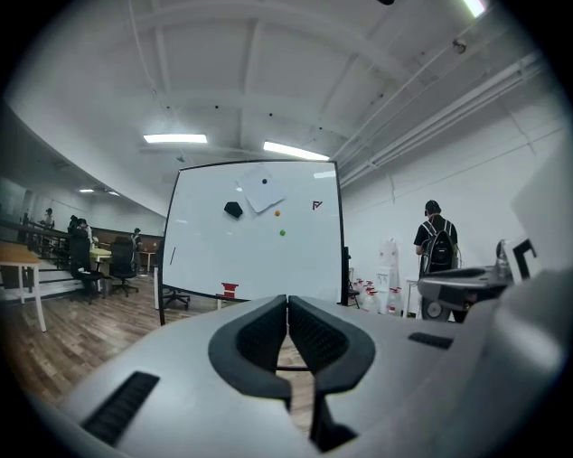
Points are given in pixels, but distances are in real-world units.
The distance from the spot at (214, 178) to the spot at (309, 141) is 3.09 meters.
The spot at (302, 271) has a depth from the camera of 0.73 meters.
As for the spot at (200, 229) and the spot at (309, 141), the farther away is the spot at (309, 141).
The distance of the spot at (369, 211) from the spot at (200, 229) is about 3.35 meters.
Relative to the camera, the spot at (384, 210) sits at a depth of 2.54 meters.
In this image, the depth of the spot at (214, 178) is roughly 0.87 meters.
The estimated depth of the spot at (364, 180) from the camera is 3.13 meters.
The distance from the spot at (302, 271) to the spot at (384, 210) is 2.78 meters.
